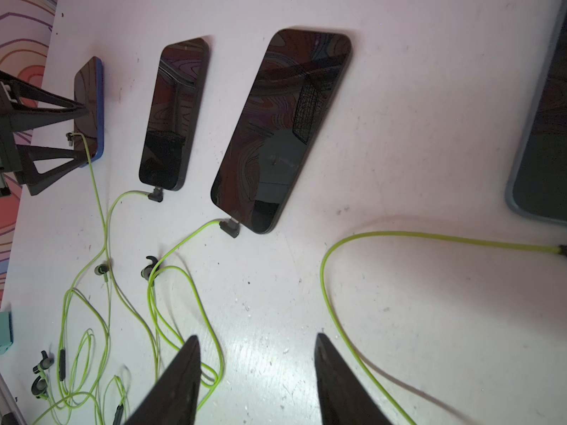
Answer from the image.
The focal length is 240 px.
Query: How far ahead of the fingertips, in the direction they point, is the phone at 299,73? Use cm. Just the number.
Result: 15.1
